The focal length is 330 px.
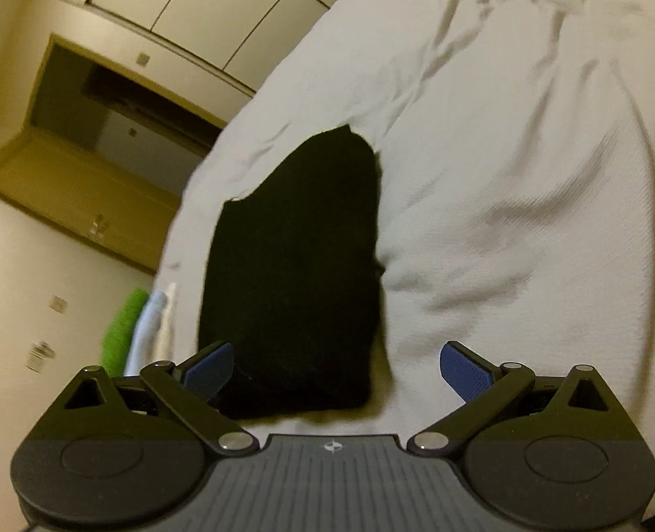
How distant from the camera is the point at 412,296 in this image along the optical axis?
191 mm

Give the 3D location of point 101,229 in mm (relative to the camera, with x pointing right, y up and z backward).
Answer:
(-1575, 259, -1870)

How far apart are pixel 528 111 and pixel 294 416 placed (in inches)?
10.76

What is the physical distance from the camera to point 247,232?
12.30 inches

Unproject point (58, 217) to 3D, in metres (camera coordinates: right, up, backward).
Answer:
(-1.815, 0.334, -1.636)

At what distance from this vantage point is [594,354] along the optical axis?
0.099m

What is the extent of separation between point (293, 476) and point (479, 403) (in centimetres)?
4.8

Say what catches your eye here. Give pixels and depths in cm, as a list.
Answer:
- dark recessed niche (108, 117): 273.3 cm

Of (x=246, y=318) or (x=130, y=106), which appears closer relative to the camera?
(x=246, y=318)

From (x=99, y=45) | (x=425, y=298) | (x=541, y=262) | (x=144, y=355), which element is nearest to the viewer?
(x=541, y=262)

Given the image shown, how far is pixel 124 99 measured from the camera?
2.795 meters

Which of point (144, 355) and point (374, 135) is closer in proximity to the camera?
point (374, 135)

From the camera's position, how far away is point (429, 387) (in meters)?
0.160

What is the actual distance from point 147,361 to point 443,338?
0.657m

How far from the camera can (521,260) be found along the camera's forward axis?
144 mm

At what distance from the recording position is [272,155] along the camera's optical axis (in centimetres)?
62.3

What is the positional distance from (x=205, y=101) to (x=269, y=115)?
1.704m

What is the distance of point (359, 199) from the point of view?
0.254 meters
